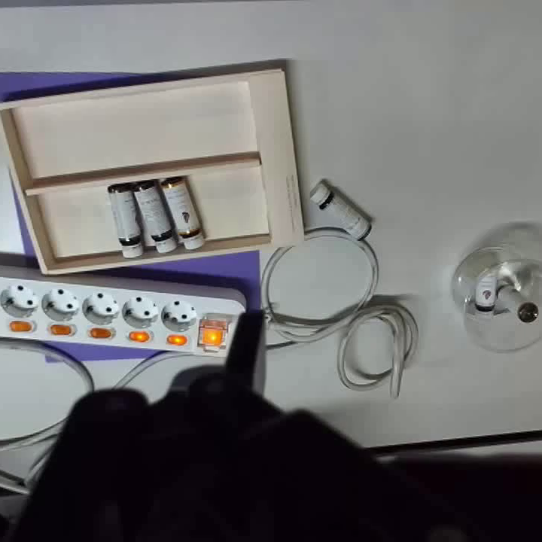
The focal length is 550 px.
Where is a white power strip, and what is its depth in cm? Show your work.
Position in the image: (111, 311)
Opposite edges: (95, 344), (101, 276)
Size in the image = √((101 - 95)² + (344 - 276)²) = 68 px
Physical size ≈ 8.0 cm
Distance = focal length · physical size / size in the image = 550 · 8.0 / 68 = 64.7 cm
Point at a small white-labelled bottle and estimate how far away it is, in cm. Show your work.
Position in the image: (328, 198)
Opposite edges: (315, 187), (367, 233)
Size in the image = √((367 - 315)² + (233 - 187)²) = 69 px
Physical size ≈ 8.1 cm
Distance = focal length · physical size / size in the image = 550 · 8.1 / 69 = 64.6 cm
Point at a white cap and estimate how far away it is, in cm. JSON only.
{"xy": [191, 243], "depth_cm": 61.0}
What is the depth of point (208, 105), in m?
0.575
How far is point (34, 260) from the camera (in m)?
0.615
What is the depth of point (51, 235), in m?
0.603
